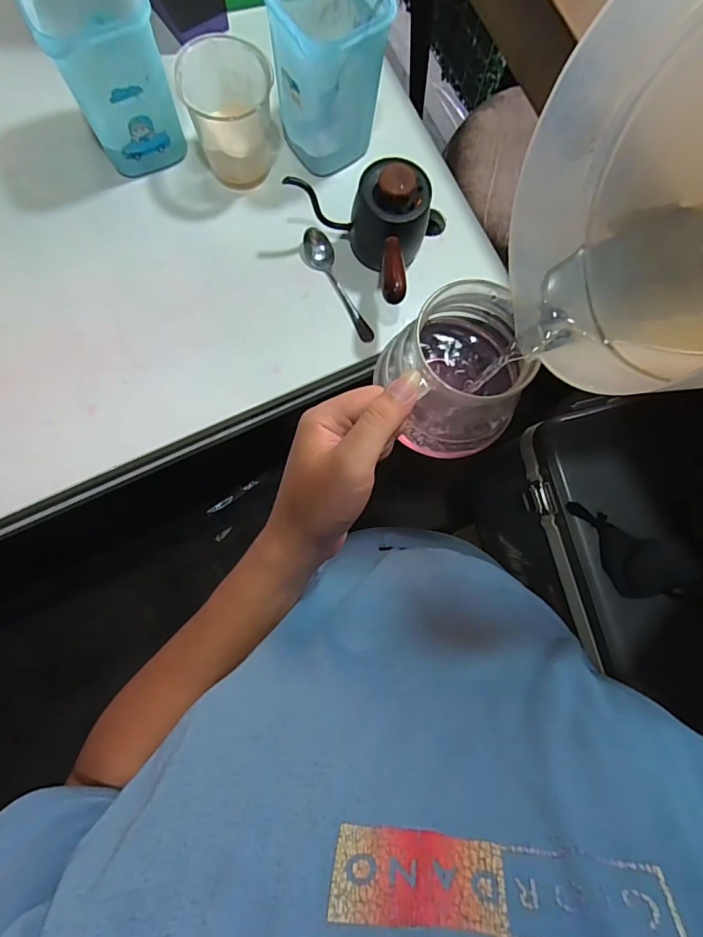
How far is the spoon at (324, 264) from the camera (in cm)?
50.7
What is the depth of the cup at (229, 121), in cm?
48.1
